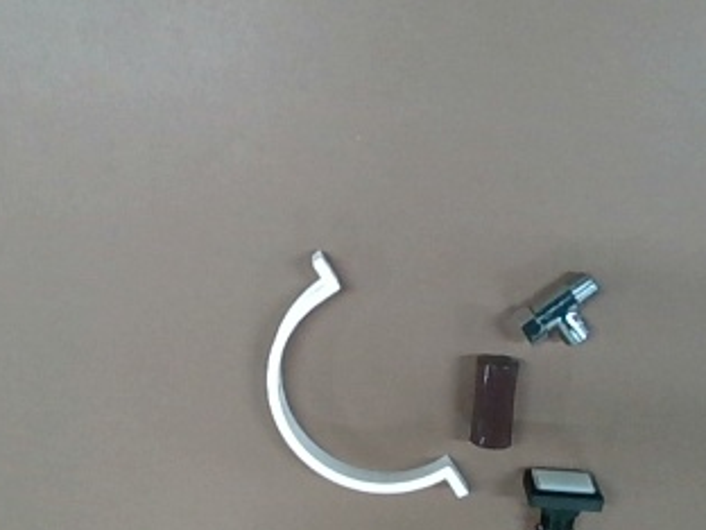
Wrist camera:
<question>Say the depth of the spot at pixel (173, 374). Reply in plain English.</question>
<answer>63.4 centimeters, roughly.</answer>
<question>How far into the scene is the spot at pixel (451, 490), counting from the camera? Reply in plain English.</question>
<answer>About 64.3 centimeters from the camera.</answer>
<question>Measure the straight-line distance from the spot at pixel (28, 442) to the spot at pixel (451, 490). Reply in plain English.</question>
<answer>Just about 31.9 centimeters.</answer>
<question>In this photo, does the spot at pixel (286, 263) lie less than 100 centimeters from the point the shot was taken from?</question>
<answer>yes</answer>
